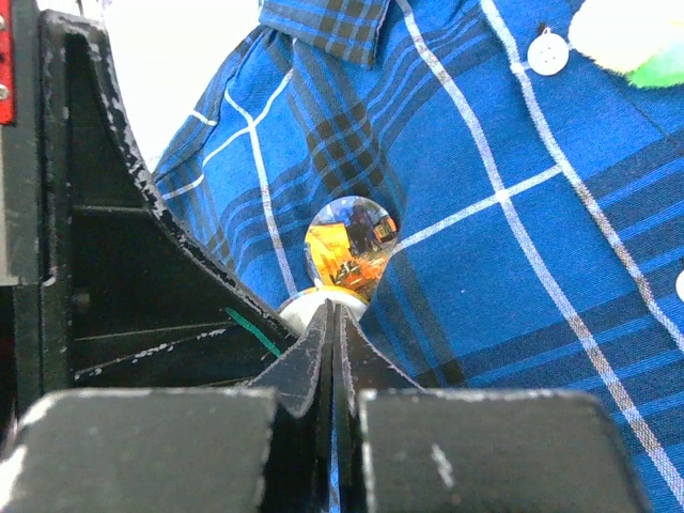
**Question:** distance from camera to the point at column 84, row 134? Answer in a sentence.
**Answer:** The point at column 84, row 134 appears at a camera distance of 8.7 cm.

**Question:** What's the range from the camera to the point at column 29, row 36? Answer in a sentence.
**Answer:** The distance between the lens and the point at column 29, row 36 is 7.5 cm.

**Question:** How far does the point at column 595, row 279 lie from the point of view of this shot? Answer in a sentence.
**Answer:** The distance between the lens and the point at column 595, row 279 is 12.1 cm.

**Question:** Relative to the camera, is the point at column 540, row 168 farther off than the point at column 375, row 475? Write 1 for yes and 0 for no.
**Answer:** 1

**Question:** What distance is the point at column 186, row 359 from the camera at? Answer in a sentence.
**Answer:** The z-distance from the camera to the point at column 186, row 359 is 12.6 cm.

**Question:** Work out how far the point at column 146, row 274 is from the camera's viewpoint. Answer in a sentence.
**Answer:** Along the camera's viewing axis, the point at column 146, row 274 is 10.9 cm out.

